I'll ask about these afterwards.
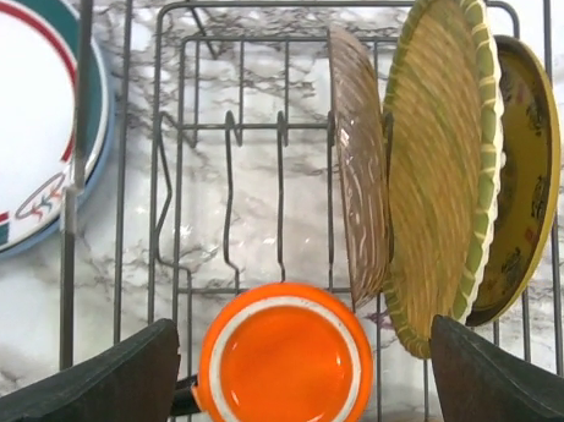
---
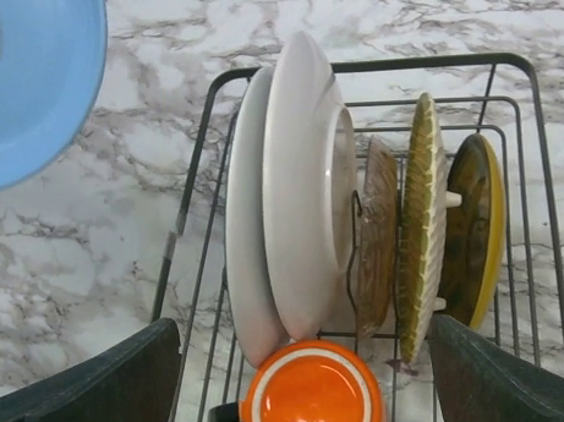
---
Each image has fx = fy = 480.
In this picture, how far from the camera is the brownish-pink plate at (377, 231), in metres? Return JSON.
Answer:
{"result_m": 0.290}
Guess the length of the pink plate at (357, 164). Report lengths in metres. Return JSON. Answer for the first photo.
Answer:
{"result_m": 0.117}
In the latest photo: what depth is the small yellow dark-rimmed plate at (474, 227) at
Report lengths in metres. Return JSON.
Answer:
{"result_m": 0.280}
